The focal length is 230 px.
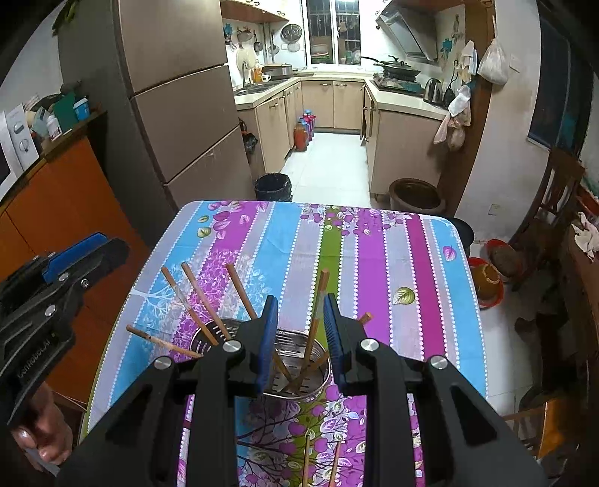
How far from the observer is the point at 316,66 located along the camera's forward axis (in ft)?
8.065

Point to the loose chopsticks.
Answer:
(307, 461)

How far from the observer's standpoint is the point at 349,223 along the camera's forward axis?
0.531 meters

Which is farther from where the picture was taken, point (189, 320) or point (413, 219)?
point (413, 219)

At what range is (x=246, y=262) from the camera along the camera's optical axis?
47.9 centimetres

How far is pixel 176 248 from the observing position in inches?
20.53

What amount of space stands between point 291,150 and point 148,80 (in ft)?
6.914

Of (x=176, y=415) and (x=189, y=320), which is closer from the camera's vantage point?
(x=176, y=415)

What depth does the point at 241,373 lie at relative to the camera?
7.0cm

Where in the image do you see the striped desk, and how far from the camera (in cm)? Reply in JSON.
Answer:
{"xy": [374, 262], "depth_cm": 45.5}

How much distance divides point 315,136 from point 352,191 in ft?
4.263

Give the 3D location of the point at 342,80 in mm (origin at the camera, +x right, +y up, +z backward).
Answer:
(491, 2000, -2186)

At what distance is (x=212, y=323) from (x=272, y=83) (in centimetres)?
245.2

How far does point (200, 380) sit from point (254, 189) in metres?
1.433

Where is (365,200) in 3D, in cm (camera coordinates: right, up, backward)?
(51.7, 38.2, -177.6)

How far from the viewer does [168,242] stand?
1.760ft

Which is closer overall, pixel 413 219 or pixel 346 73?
pixel 413 219

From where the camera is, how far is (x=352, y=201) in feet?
5.823

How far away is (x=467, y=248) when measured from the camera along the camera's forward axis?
45.68 inches
